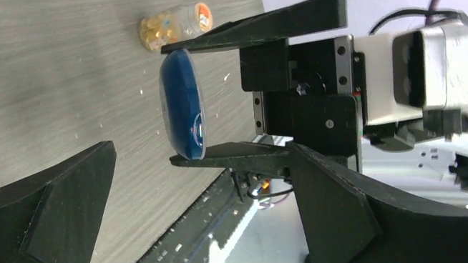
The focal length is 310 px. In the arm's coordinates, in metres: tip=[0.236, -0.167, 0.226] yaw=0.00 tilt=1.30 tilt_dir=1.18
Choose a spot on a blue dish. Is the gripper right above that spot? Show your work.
Blue dish: pixel (179, 85)
Going straight down, the gripper lands at: (3, 160)
Offset right in the image ~ 0.011 m
Offset up in the image ~ 0.037 m
Image right, in the arm's axes = (cos(yaw), sin(yaw)) = (cos(0.00), sin(0.00)) = (1.000, 0.000)
Image up, in the arm's axes = (-sin(yaw), cos(yaw)) = (0.000, 1.000)
Move = offset right * image right + offset up * image up = 0.011 * (1.000, 0.000) + 0.037 * (0.000, 1.000) = (0.011, 0.037) m
Target = tip + move = (0.236, -0.167) + (0.011, 0.037) = (0.247, -0.130) m
Length of the move = sqrt(0.011**2 + 0.037**2) = 0.039 m
Lined up (within 0.02 m)? 0.039 >= 0.02, so no
